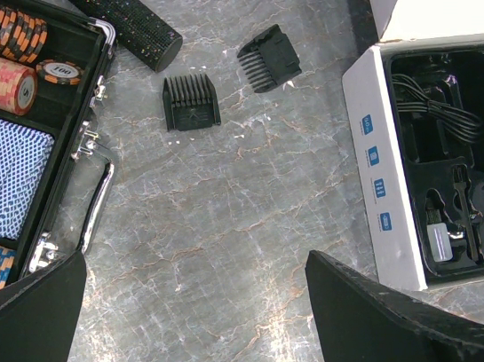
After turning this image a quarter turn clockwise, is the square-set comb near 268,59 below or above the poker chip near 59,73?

below

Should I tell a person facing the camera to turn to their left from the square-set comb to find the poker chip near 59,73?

no

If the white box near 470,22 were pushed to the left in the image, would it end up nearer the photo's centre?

yes

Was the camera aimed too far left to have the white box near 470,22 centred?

yes

